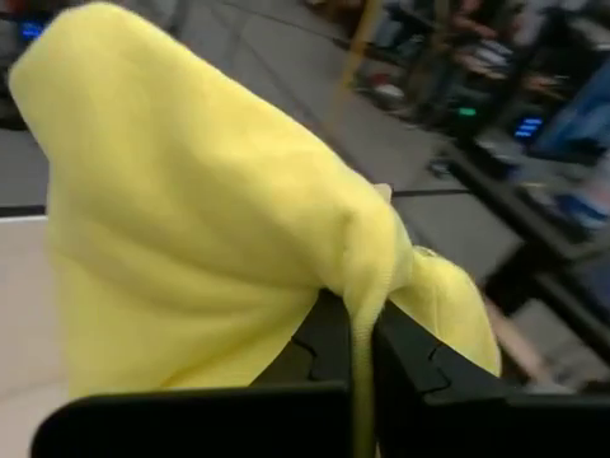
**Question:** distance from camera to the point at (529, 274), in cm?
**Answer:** Roughly 99.6 centimetres from the viewpoint.

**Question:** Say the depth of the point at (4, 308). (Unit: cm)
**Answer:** The camera is 35.0 centimetres from the point at (4, 308).

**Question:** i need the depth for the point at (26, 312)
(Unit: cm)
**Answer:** 36.2 centimetres.

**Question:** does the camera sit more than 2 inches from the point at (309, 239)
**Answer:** Yes

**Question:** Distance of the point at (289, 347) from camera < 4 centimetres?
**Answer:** No

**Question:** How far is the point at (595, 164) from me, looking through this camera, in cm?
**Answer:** Depth: 105.4 centimetres.

